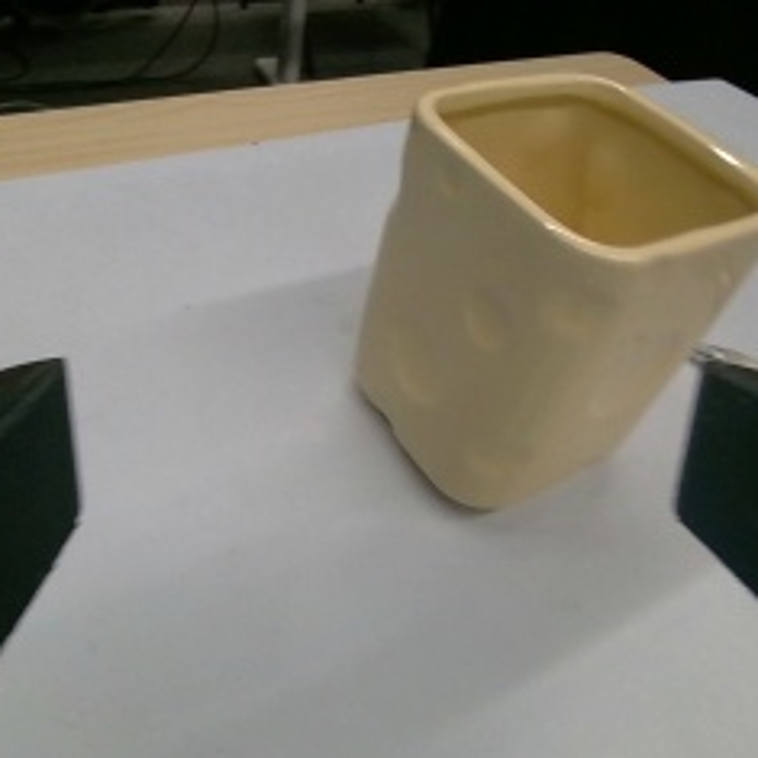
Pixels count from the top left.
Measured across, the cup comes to 0.097 meters.
